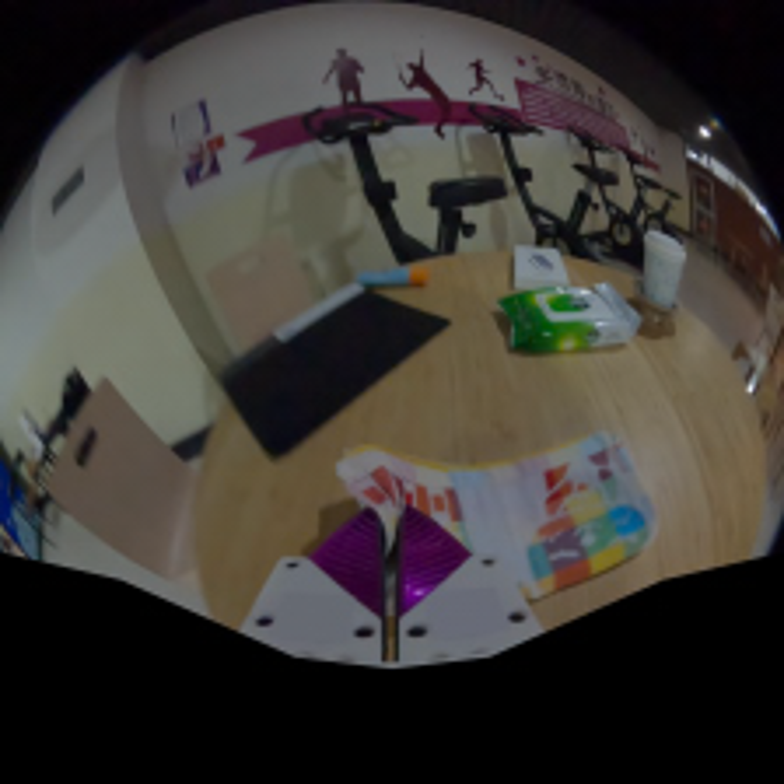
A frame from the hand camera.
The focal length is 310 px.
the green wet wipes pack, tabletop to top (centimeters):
4
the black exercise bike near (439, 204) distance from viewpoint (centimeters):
85
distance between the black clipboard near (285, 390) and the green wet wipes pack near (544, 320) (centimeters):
37
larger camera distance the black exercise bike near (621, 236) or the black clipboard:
black exercise bike
